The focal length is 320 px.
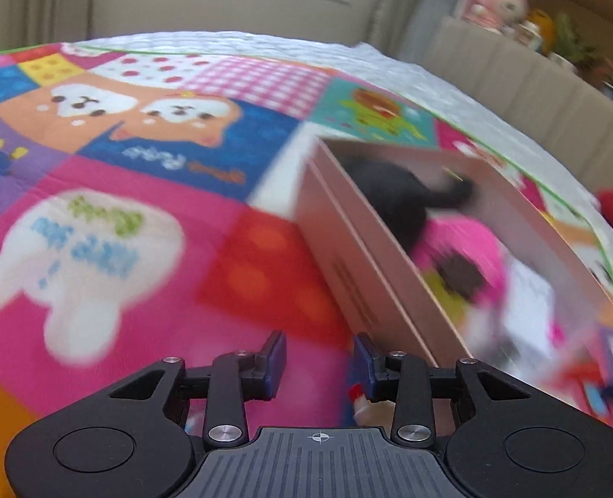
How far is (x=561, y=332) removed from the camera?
0.21 metres

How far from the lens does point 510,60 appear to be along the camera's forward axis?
917mm

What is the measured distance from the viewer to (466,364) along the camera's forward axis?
0.09 meters

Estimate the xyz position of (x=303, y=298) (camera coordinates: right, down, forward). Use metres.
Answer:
(-0.002, 0.030, 0.191)

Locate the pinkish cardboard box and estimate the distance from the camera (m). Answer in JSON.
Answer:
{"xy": [353, 254], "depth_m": 0.171}

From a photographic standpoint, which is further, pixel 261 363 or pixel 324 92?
pixel 324 92

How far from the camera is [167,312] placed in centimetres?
16.1

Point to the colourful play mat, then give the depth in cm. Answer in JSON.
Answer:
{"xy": [104, 237], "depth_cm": 18.6}

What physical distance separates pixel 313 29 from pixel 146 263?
208.5 centimetres

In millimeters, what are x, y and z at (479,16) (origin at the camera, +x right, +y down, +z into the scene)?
(775, -1086, 1031)

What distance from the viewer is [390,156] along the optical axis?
0.759 feet

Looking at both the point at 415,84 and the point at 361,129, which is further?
the point at 415,84

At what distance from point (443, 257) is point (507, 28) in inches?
61.60

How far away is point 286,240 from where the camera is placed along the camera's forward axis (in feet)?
0.73

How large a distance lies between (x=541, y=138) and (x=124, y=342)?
1.28 meters

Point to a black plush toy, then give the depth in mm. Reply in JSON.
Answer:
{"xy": [400, 198], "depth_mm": 166}

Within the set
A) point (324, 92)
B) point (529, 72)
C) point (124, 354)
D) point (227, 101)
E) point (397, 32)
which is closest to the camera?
point (124, 354)

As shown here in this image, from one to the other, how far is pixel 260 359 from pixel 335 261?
95mm

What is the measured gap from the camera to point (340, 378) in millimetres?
160

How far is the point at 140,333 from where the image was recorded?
0.15 m
